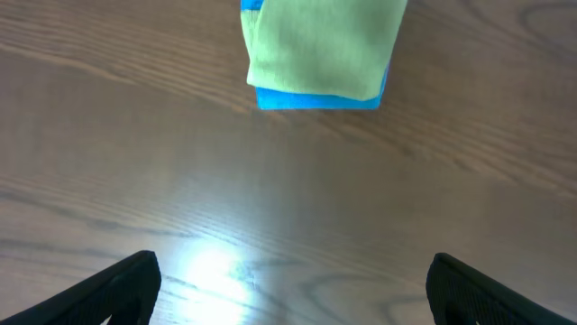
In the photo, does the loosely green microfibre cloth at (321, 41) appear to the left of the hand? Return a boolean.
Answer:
False
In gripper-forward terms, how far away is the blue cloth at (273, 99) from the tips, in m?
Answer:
0.281 meters from the fingertips.
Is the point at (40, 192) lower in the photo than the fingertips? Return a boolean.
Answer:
False.
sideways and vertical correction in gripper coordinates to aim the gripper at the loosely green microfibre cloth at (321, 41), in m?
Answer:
You'd move 0.032 meters right and 0.052 meters up.
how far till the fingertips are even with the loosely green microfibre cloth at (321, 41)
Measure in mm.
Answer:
Looks like 252 millimeters.
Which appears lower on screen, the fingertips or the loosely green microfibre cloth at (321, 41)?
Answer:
In the image, the fingertips appear lower than the loosely green microfibre cloth at (321, 41).
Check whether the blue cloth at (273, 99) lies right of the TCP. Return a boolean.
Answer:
False
